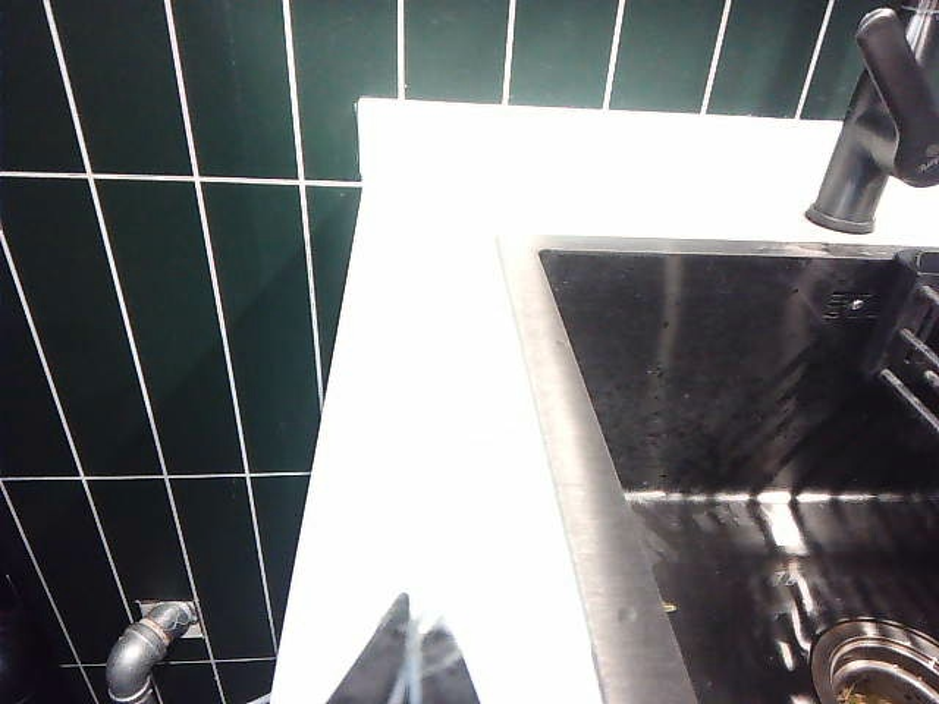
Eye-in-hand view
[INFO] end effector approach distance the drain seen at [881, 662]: 21.4 centimetres.
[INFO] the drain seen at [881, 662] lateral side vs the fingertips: Right.
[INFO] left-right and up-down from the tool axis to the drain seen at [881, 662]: Right 26.1 centimetres; down 29.8 centimetres.
